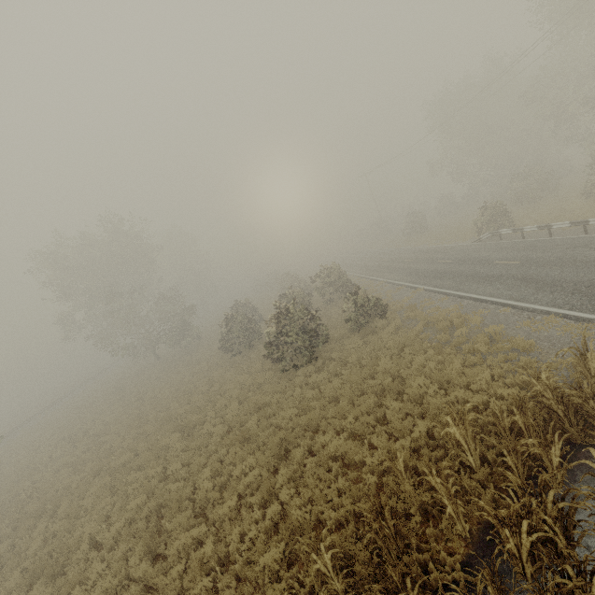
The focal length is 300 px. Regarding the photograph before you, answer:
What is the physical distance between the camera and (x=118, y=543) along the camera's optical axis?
9.69 m

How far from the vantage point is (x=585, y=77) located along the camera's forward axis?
24.1m

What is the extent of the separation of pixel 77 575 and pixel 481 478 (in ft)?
37.6

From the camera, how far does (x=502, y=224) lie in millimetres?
23313

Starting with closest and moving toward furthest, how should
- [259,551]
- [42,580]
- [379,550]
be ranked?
[379,550] < [259,551] < [42,580]

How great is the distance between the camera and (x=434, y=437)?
8459 mm

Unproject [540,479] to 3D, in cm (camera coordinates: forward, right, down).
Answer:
(463, 376, 282)

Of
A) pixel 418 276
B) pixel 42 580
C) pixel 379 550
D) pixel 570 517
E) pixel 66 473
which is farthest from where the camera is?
pixel 418 276

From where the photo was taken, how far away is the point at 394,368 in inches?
472

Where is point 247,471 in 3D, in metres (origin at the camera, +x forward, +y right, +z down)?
(10.11, -1.68, 5.90)

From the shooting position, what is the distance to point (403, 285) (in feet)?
73.2

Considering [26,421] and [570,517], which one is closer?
[570,517]

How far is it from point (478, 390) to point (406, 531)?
195 inches

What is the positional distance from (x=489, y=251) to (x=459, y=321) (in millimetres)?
10270

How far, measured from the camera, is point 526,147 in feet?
113

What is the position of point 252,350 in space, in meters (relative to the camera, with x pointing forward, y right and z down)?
(23.95, -3.61, 4.29)

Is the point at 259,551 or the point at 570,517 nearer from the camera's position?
the point at 570,517

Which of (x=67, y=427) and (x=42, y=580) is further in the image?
(x=67, y=427)

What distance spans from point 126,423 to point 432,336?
20.8 metres

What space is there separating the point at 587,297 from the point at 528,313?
1.78 meters

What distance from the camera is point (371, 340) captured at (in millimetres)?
15979

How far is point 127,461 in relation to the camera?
1495 cm

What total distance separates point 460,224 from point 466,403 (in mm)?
30613
